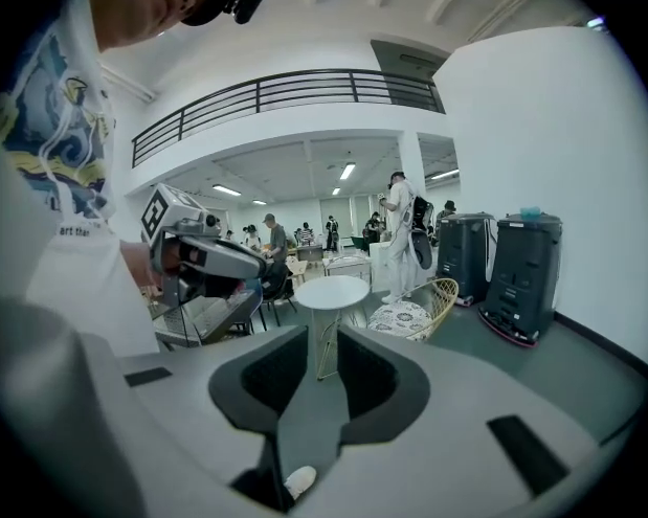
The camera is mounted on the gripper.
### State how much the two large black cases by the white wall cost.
The photo doesn't show what the black cases cost, so I can't tell.

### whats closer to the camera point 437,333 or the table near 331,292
table near 331,292

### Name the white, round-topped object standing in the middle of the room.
It is a small round table.

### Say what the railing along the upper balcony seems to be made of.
Dark-painted metal.

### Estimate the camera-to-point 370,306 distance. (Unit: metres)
2.02

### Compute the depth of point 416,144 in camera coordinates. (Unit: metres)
1.89

